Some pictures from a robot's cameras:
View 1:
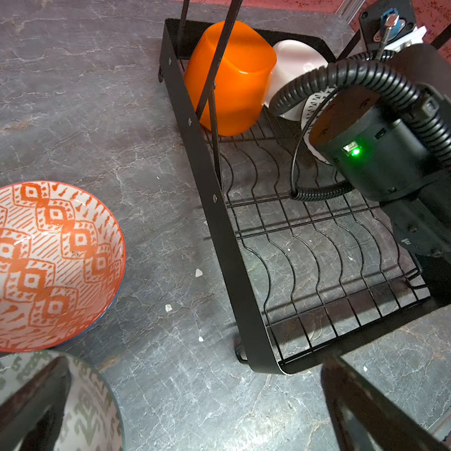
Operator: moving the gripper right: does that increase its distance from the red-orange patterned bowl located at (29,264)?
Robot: Yes
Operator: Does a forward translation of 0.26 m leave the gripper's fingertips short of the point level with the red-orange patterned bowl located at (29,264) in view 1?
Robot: No
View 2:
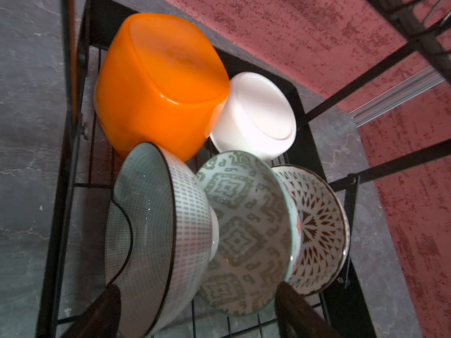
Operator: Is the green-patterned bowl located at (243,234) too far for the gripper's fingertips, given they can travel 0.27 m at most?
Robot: No
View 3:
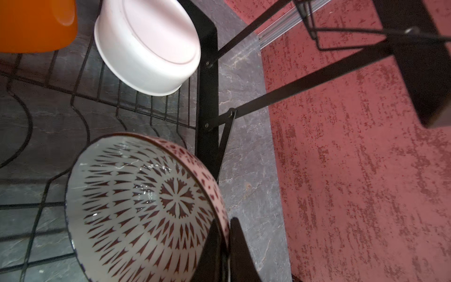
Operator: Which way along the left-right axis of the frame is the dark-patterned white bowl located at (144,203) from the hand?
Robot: Left
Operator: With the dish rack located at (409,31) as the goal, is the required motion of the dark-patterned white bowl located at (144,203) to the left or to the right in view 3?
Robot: Right
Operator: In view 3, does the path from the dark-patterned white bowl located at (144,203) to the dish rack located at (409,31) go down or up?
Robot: Up
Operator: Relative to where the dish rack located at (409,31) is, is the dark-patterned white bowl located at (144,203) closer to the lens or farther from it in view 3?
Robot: Farther
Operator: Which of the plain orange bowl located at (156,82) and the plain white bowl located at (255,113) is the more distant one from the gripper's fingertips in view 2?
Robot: The plain white bowl
